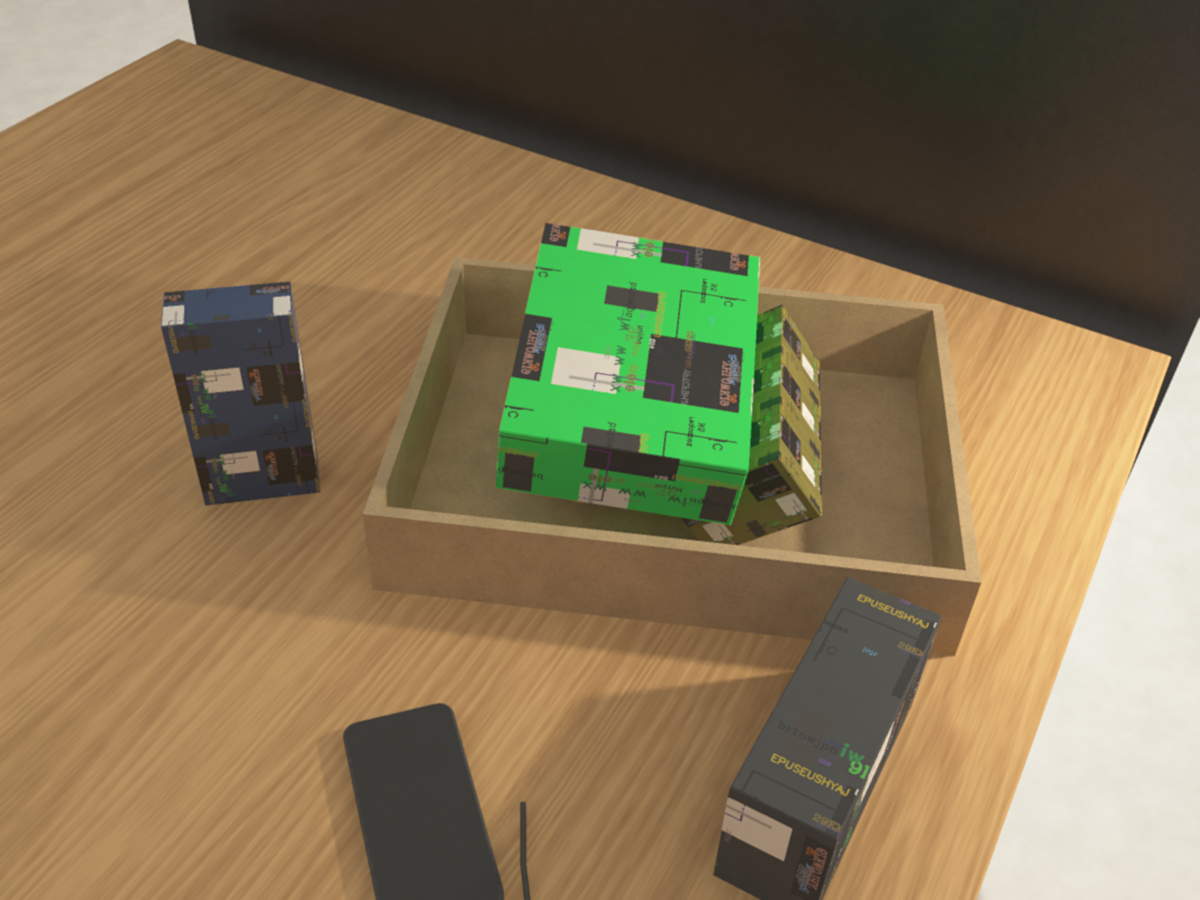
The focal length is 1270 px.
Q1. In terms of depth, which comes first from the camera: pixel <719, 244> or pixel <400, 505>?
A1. pixel <400, 505>

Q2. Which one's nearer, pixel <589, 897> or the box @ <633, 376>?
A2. pixel <589, 897>

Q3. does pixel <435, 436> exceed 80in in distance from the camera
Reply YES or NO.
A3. NO

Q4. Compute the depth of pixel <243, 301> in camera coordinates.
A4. 33.3in

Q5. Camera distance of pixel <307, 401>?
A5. 35.8in

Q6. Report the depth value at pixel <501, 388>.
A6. 41.0in

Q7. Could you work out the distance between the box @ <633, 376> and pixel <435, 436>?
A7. 8.1in

